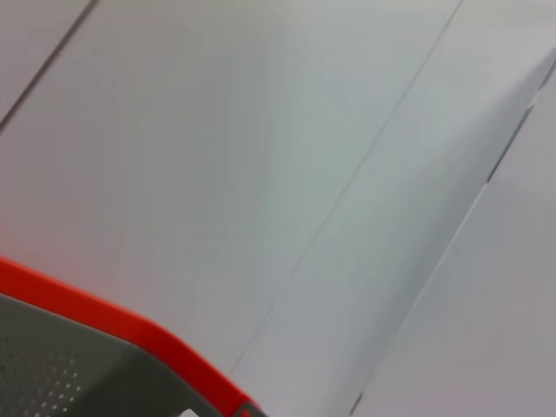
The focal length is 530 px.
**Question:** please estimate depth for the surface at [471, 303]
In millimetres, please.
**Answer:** 948 millimetres

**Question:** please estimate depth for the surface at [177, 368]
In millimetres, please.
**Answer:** 462 millimetres

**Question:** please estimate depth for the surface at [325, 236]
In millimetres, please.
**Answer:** 694 millimetres

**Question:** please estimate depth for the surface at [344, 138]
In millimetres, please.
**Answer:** 643 millimetres

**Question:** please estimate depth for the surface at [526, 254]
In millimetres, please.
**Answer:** 938 millimetres

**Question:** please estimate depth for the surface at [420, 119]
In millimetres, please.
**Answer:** 755 millimetres

